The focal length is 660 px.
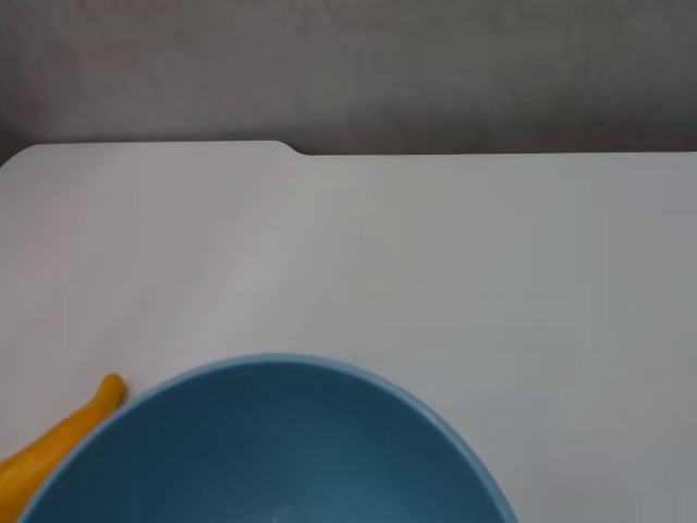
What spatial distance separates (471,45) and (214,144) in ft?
0.99

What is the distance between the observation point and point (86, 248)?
1.953 feet

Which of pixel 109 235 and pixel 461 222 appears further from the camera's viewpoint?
pixel 109 235

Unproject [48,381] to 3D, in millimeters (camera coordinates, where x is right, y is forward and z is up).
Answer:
(-217, 470, -84)

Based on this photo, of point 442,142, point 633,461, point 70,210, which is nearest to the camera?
point 633,461

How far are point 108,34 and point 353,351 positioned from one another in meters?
0.42

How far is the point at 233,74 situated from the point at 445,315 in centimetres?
32.9

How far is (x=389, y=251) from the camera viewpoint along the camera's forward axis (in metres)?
0.46

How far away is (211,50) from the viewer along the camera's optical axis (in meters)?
0.59

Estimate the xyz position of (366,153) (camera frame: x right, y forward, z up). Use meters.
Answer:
(0.010, 0.613, 0.102)

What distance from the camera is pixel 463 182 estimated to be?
499 mm

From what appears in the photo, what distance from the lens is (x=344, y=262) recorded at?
469mm

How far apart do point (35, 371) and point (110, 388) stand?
0.10m

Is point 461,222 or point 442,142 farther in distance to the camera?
point 442,142

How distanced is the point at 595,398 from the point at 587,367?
0.02 m

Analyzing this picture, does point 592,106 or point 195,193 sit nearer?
point 592,106

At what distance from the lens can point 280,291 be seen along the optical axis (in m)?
0.47

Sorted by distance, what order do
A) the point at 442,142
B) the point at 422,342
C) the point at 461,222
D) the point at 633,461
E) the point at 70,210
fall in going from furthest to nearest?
1. the point at 70,210
2. the point at 442,142
3. the point at 461,222
4. the point at 422,342
5. the point at 633,461

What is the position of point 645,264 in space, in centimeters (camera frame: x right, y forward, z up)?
(16.8, 38.5, -0.1)

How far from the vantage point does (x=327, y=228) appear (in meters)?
0.51

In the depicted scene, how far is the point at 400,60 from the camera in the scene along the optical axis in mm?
520

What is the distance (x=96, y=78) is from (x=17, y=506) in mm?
467

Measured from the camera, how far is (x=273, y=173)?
23.48 inches
